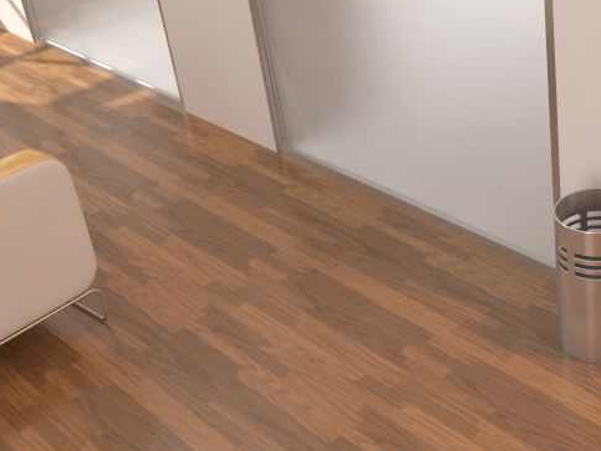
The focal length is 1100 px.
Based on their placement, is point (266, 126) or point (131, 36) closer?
point (266, 126)

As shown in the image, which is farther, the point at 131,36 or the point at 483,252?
the point at 131,36

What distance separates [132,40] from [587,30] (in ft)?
9.31

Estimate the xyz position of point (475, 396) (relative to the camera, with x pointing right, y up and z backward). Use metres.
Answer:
(0.50, -0.49, -3.12)

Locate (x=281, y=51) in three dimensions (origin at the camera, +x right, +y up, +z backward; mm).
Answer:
(-70, 677, -4310)

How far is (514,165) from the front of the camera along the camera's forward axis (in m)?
3.50

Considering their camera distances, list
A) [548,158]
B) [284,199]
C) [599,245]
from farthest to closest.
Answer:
[284,199]
[548,158]
[599,245]

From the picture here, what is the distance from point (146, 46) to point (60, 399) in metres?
2.26

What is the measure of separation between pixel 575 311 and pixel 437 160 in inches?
36.0

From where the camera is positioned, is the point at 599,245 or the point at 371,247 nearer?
the point at 599,245

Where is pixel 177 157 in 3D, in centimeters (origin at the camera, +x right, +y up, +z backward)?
(-52, 29, -475)

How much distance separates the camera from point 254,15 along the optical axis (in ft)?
14.2

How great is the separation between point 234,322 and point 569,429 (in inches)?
46.8

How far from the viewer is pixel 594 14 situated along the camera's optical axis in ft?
9.65

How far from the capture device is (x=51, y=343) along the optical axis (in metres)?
3.69

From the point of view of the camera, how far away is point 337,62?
4.04 meters

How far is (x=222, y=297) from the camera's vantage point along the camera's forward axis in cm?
376

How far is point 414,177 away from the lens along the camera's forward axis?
156 inches

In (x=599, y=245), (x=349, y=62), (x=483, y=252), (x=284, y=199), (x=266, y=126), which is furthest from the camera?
(x=266, y=126)

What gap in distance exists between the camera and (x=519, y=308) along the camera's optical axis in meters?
3.44

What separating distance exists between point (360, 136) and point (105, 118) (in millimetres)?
1571

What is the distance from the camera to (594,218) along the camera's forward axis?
3169 millimetres

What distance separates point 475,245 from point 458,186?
0.69ft
